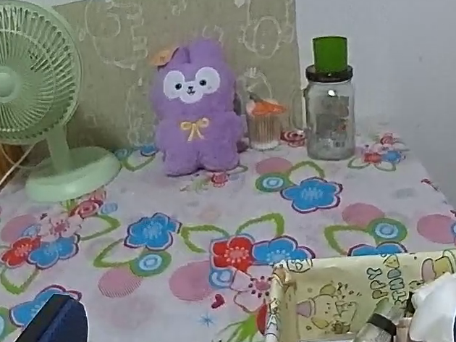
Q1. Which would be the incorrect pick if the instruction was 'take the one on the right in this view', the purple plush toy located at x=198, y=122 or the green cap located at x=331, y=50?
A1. the purple plush toy

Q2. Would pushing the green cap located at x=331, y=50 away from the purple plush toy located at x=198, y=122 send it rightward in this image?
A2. yes

